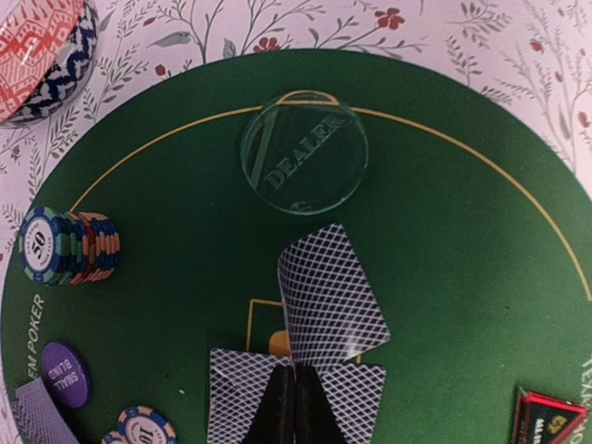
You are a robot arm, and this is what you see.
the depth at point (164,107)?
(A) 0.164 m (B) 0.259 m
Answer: (A) 0.164 m
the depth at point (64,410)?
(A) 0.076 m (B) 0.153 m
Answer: (B) 0.153 m
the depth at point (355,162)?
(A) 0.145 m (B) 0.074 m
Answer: (A) 0.145 m
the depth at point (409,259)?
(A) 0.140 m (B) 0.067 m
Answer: (A) 0.140 m
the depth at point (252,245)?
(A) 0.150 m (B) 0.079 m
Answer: (A) 0.150 m
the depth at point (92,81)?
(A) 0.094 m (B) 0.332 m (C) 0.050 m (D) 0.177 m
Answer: (D) 0.177 m
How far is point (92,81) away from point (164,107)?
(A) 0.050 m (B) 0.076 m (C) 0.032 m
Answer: (B) 0.076 m
